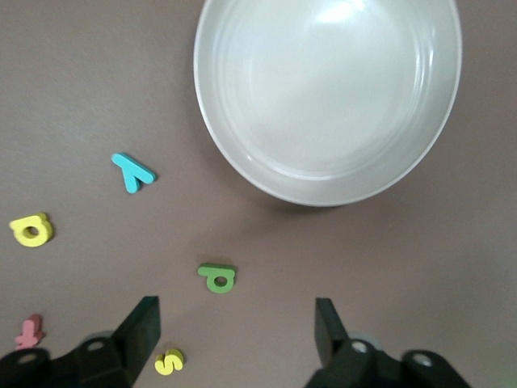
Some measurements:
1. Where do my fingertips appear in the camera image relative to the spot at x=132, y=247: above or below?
In the camera image, the fingertips are below the spot at x=132, y=247.
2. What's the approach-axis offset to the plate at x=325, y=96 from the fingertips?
10 centimeters in the pointing direction.
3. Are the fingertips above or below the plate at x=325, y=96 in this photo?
In the photo, the fingertips are below the plate at x=325, y=96.
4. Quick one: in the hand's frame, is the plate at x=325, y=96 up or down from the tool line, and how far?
Shift 13 centimeters up.
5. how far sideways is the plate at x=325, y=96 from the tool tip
Approximately 6 centimeters to the right.
